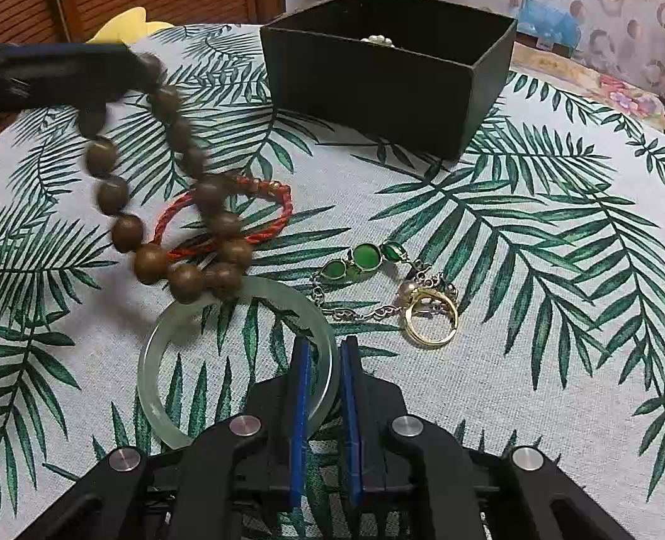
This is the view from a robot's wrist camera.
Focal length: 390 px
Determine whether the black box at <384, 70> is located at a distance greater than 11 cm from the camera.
yep
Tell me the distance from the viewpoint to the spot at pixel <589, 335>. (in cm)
It's about 12.9 cm away.
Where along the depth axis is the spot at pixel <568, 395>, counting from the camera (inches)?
Around 4.5 in.
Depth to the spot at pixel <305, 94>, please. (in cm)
Looks like 21.5 cm.
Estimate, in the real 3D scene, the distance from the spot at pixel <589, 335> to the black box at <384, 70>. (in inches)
About 6.1 in, straight-line.
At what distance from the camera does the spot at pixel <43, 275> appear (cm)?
Looks like 15.9 cm.
